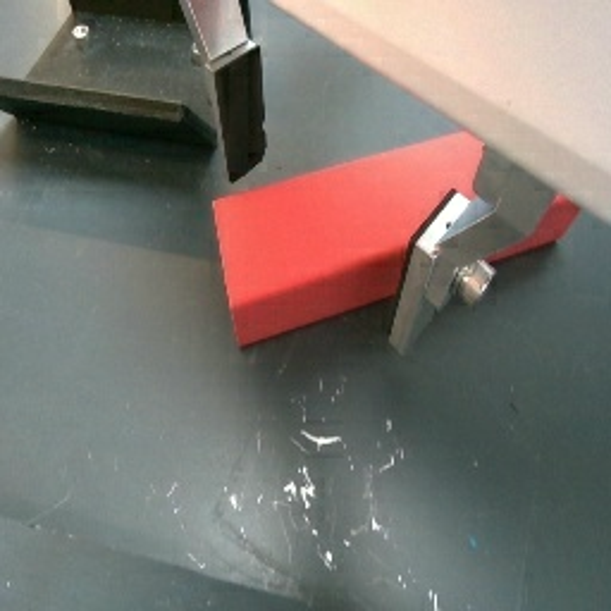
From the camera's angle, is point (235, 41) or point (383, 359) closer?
point (235, 41)

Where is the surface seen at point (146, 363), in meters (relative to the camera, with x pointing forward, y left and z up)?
(0.149, 0.061, -0.018)

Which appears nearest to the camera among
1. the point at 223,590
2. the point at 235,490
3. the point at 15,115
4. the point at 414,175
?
the point at 223,590

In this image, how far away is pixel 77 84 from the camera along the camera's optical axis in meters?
0.21

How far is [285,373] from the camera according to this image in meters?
0.15

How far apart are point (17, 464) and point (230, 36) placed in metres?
0.14

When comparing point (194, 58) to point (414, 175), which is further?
point (194, 58)

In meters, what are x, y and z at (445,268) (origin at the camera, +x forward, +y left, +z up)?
(0.113, -0.044, 0.008)

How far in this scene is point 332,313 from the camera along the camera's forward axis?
0.15m

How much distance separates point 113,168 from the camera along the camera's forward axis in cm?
19.3

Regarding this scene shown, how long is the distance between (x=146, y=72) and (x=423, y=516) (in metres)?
0.22

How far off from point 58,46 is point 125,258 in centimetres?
13.4

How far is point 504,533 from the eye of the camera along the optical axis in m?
0.12

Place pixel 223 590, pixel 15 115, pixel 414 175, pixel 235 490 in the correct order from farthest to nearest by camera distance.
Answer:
pixel 15 115
pixel 414 175
pixel 235 490
pixel 223 590

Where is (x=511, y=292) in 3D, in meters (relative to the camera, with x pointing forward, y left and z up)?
(0.161, -0.093, 0.004)

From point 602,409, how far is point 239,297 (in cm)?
14.0

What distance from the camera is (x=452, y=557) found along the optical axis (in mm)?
121

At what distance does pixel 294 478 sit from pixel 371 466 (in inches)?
1.08

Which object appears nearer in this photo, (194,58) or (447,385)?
(447,385)

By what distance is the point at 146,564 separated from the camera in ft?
0.36

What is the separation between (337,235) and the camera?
5.53 inches

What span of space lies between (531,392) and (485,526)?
0.147 feet

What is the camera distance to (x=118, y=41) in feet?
0.74
